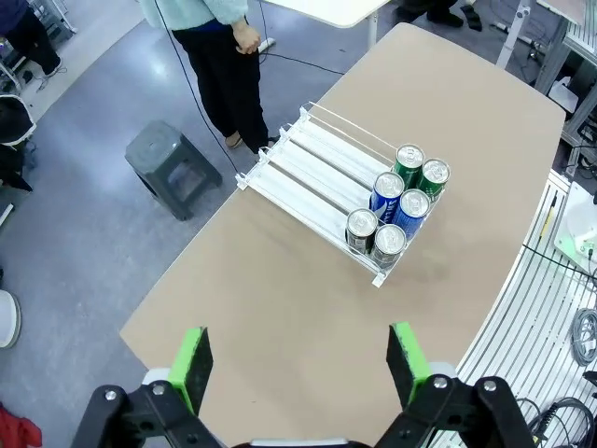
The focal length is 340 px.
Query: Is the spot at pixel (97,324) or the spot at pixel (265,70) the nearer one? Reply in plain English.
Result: The spot at pixel (97,324) is closer to the camera.
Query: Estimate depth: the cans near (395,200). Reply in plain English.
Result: About 0.549m from the camera.
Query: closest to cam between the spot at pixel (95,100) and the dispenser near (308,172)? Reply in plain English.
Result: That's the dispenser near (308,172).
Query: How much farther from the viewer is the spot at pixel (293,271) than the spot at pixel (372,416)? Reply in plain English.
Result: Estimated 0.115m.
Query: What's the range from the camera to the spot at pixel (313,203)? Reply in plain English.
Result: About 0.703m from the camera.
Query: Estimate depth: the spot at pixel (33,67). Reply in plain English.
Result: It's roughly 2.675m from the lens.
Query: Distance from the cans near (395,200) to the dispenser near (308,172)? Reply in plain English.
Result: Around 0.244m, point to point.
